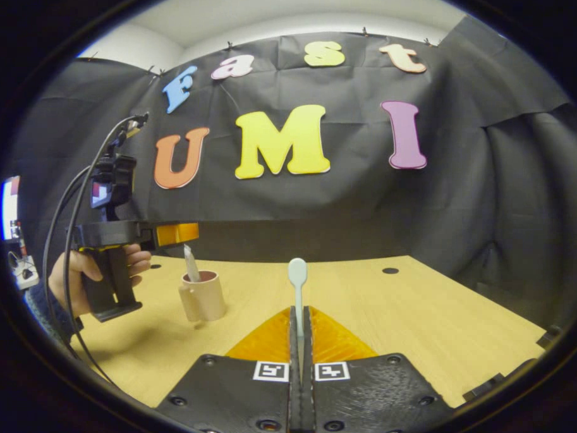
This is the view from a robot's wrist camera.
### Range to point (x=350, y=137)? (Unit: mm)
Approximately 646 millimetres.

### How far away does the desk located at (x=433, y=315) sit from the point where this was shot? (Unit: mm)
It's roughly 268 millimetres from the lens.

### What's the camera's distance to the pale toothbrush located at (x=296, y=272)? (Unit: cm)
Depth: 15.8 centimetres.

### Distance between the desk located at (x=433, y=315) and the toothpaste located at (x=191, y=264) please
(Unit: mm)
Approximately 469 millimetres.

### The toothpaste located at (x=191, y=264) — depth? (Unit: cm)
About 33.3 centimetres.

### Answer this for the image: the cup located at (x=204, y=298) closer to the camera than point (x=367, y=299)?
Yep

